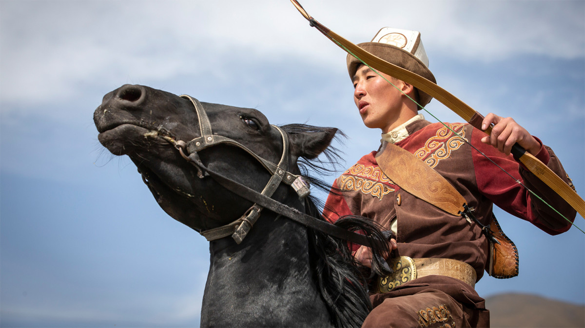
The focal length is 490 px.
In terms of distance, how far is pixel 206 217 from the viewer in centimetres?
281

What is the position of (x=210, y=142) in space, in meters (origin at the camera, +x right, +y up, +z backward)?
(-0.45, 0.12, -2.71)

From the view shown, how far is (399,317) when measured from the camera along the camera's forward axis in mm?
2623

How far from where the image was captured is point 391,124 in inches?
166

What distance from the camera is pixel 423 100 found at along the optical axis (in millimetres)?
4457

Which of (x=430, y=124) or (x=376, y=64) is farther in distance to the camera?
(x=430, y=124)

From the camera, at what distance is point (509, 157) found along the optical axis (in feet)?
11.8

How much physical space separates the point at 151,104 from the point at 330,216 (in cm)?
210

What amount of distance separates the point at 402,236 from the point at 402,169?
0.56 metres

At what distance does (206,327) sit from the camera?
2.73m

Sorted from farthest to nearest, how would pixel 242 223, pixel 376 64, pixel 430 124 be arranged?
pixel 430 124 > pixel 376 64 > pixel 242 223

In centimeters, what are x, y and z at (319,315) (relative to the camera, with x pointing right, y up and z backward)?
(15, -88, -287)

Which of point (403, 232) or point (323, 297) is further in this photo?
point (403, 232)

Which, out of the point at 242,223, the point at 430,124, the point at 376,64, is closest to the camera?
the point at 242,223

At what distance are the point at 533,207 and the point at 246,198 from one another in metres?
2.00

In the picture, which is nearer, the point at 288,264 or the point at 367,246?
the point at 288,264

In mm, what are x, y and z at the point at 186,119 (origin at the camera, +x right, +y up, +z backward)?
(-586, 245, -2740)

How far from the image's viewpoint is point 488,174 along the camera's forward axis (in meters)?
3.59

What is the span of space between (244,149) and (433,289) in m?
1.47

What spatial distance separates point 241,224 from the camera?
2.79 metres

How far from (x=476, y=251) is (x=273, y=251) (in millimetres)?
1501

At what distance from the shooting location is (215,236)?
112 inches

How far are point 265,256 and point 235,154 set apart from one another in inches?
23.9
